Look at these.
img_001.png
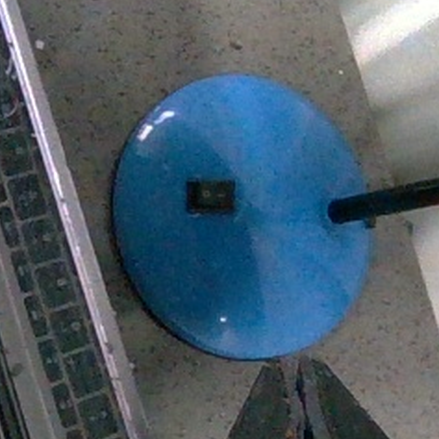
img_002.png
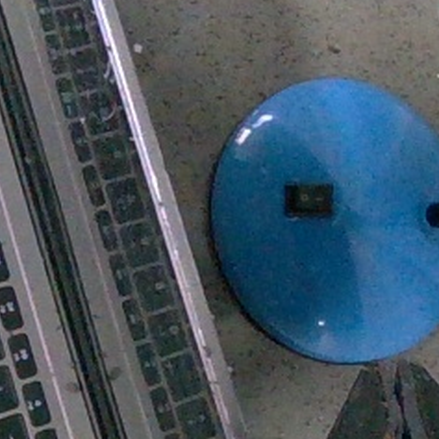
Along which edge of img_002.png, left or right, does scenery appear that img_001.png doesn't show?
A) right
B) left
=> B)
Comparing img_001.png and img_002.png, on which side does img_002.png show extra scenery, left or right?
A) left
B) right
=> A)
